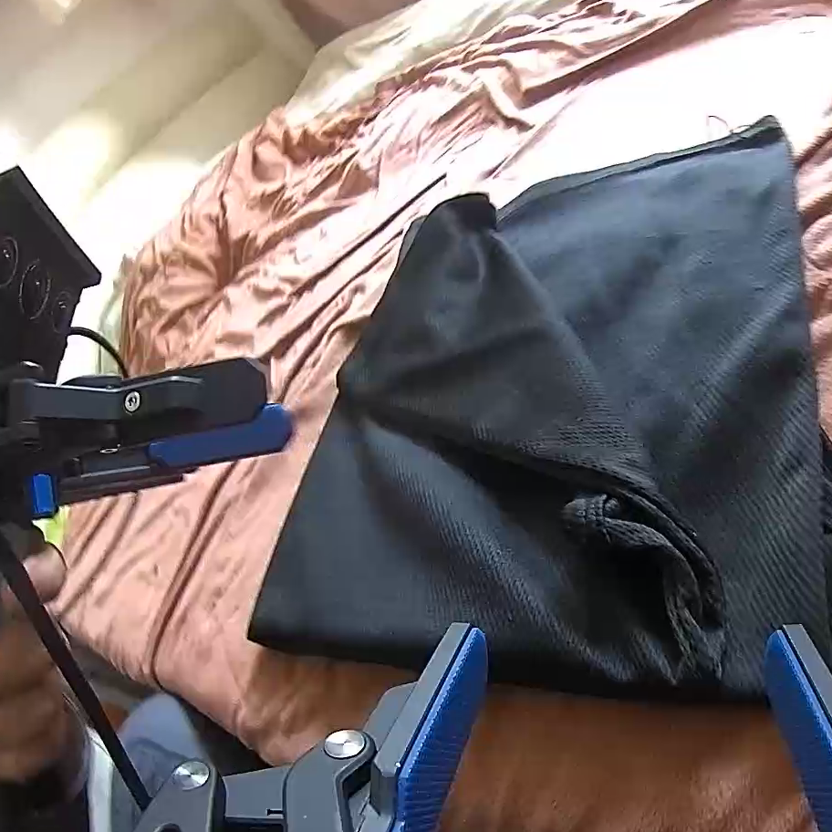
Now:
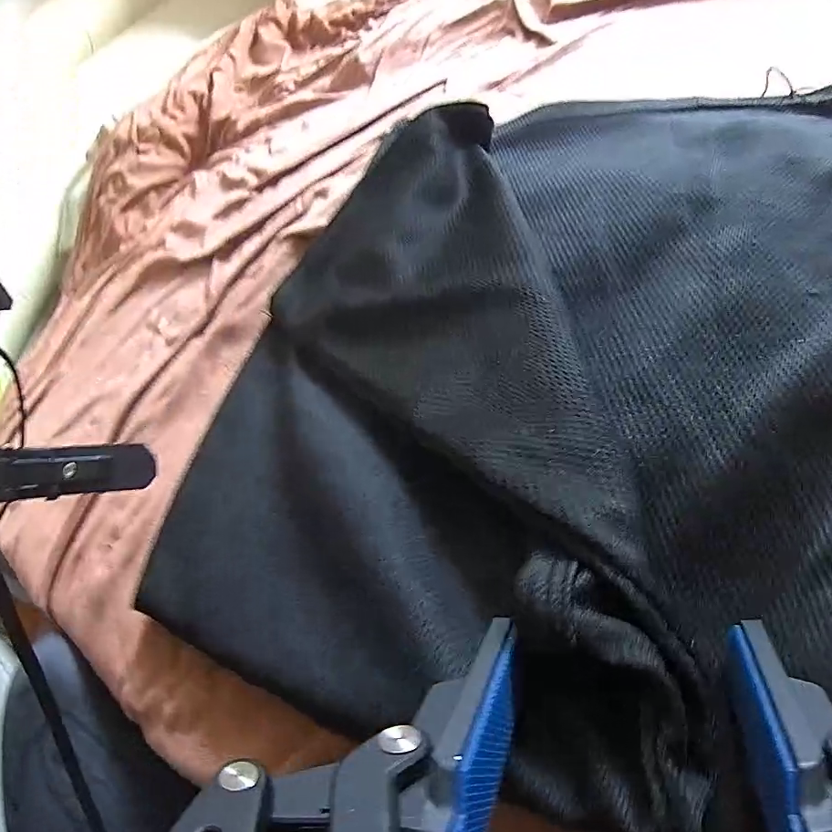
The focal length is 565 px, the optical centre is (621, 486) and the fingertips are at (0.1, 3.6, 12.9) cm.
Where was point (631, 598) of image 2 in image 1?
[647, 508]
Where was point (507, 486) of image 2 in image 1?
[551, 459]
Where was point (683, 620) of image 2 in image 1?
[687, 521]
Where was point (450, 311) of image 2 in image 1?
[488, 356]
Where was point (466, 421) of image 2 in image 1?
[514, 427]
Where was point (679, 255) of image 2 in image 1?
[657, 284]
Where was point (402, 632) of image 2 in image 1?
[480, 576]
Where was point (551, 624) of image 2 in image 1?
[590, 530]
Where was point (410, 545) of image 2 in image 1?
[483, 522]
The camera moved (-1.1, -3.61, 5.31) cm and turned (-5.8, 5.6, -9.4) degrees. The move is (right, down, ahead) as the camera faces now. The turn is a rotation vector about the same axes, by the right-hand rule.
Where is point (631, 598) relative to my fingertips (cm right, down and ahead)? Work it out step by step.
Match in image 1: (647, 508)
Lens distortion: small
Without the rotation = (647, 508) rotated by (5.8, -5.6, 9.4) degrees = (593, 450)
Parallax in y = 450 - 598 = -148 px
Pixels from centre = 450 - 486 = -36 px
Depth = (focal length × move down - pixels from centre × move ahead) / parallax = (565 × (-3.61) - (-36) × 5.31) / (-148) = (-2039.65 - (-191.16)) / (-148) = -1848.49 / (-148) = 12.5 cm
Right of the camera = (x - centre x) × depth / focal length = (631 - 621) × 12.5 / 565 = 0.2 cm
Down from the camera = (y - centre y) × depth / focal length = (598 - 486) × 12.5 / 565 = 2.5 cm
From the fingertips = (right, down, depth) - fingertips = (0.2, 2.5, 12.5) - (0.1, 3.6, 12.9) = (0.1, -1.1, -0.4) cm
Would the fingertips close on that exact spot? maybe
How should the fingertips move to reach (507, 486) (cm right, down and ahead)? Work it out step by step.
Match in image 1: (551, 459)
Lens distortion: small
Without the rotation = (551, 459) rotated by (5.8, -5.6, 9.4) degrees = (503, 384)
Parallax in y = 384 - 486 = -102 px
Pixels from centre = 384 - 486 = -102 px
Depth = (focal length × move down - pixels from centre × move ahead) / parallax = (565 × (-3.61) - (-102) × 5.31) / (-102) = (-2039.65 - (-541.62)) / (-102) = -1498.03 / (-102) = 14.7 cm
Right of the camera = (x - centre x) × depth / focal length = (507 - 621) × 14.7 / 565 = -3.0 cm
Down from the camera = (y - centre y) × depth / focal length = (486 - 486) × 14.7 / 565 = 0.0 cm
From the fingertips = (right, down, depth) - fingertips = (-3.0, 0.0, 14.7) - (0.1, 3.6, 12.9) = (-3.1, -3.6, 1.8) cm
Would the fingertips close on that exact spot? no
